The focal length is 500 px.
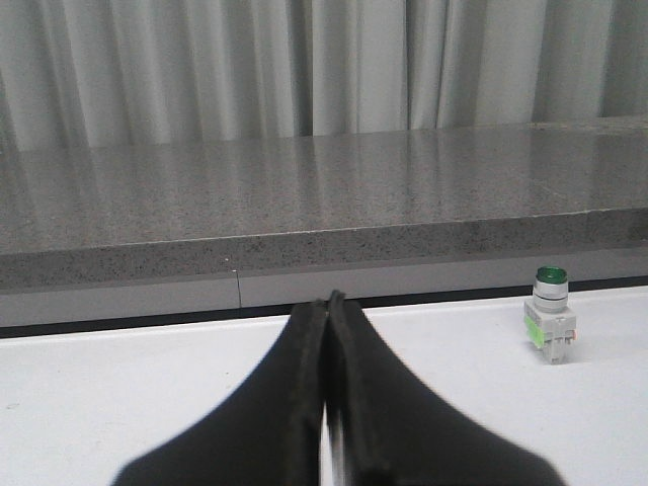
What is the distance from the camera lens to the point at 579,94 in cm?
116.5

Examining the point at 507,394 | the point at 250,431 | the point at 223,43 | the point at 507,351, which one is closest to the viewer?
the point at 250,431

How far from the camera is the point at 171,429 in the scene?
15.37 inches

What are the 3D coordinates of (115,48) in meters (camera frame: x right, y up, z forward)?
(-0.438, 0.361, 1.049)

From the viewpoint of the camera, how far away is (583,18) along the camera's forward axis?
111.6 centimetres

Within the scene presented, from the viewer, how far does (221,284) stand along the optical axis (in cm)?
54.1

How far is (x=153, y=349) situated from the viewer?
50.0 cm

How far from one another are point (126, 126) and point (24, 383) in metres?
0.757

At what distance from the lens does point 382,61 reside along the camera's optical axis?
1.065 metres

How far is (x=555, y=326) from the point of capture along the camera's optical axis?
0.424 metres

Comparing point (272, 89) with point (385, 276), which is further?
point (272, 89)

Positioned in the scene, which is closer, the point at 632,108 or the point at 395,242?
the point at 395,242

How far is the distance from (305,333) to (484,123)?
1.159 meters

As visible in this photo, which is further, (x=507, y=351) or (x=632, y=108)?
(x=632, y=108)

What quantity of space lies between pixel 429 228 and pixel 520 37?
2.548ft

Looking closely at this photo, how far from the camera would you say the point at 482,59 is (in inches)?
44.52

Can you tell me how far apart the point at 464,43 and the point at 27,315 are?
0.956m

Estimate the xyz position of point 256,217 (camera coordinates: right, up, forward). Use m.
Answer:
(-0.079, 0.004, 0.571)

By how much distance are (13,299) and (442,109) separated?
0.896 meters

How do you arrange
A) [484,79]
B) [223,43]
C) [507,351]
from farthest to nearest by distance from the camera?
[484,79], [223,43], [507,351]

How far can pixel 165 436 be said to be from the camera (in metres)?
0.383

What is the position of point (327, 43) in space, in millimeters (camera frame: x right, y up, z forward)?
(5, 374, 1049)

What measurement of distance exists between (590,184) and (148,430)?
0.547m
